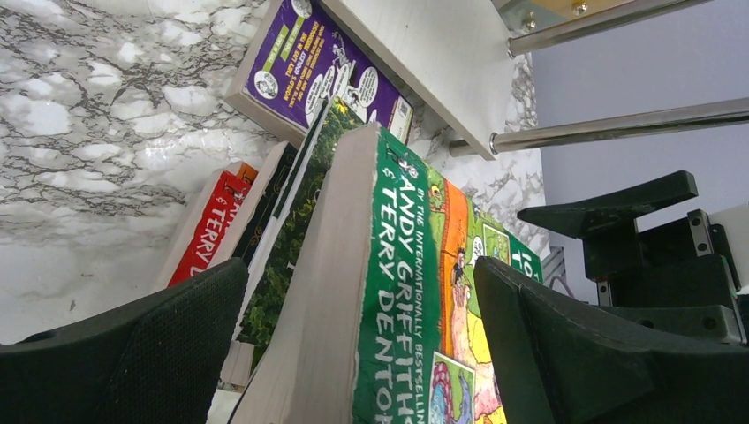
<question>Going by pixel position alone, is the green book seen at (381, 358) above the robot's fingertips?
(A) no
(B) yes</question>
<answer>A</answer>
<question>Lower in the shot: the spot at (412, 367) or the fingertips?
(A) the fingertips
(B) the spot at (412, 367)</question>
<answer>B</answer>
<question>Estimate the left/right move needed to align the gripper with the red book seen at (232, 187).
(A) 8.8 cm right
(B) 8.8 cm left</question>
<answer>B</answer>
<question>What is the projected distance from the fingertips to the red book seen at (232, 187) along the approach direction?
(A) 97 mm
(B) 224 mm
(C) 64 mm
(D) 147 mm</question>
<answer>A</answer>
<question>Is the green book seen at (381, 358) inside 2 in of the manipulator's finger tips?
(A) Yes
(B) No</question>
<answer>A</answer>
